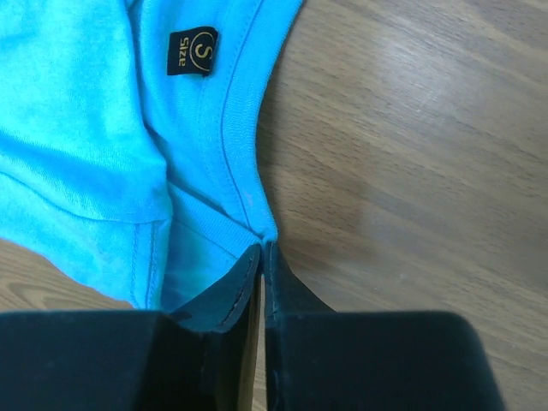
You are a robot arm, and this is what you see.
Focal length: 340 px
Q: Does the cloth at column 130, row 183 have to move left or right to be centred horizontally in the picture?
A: Right
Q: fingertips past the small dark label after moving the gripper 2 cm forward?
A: No
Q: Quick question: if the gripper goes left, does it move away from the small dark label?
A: No
